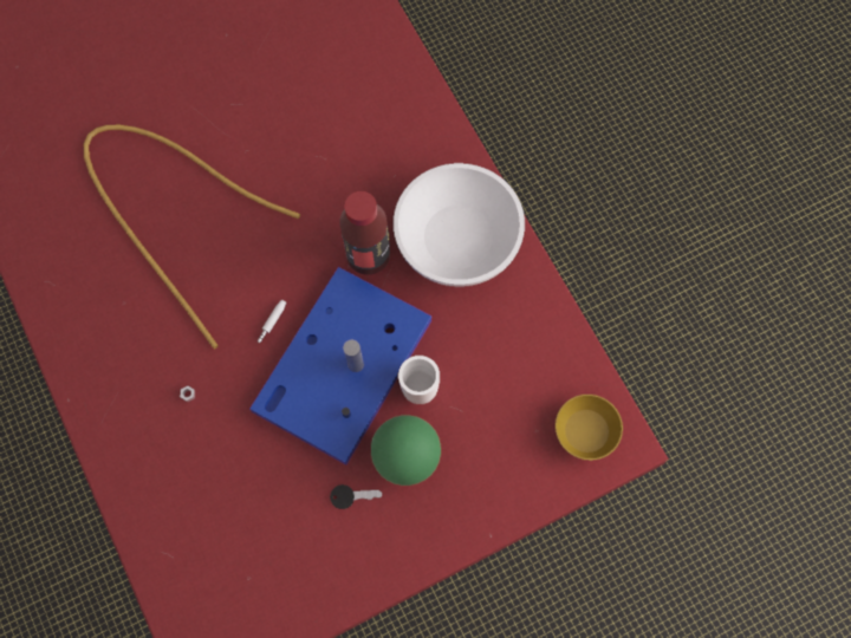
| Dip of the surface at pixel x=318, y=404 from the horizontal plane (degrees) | 0 |
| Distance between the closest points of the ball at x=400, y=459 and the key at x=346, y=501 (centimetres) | 2 |
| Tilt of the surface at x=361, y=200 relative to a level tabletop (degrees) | 0 |
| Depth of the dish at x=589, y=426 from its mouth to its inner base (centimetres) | 2 |
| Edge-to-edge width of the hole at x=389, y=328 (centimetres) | 1 |
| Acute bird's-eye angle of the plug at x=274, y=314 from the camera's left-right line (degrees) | 61 |
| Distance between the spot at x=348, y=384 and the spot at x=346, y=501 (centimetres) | 11 |
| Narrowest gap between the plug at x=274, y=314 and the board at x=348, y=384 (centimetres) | 3 |
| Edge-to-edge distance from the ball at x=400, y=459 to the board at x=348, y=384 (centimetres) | 2 |
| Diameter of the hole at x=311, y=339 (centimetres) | 1 |
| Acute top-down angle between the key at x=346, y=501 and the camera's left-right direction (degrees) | 6 |
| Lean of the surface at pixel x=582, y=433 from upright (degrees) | 90 |
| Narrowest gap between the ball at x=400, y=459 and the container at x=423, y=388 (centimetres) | 2 |
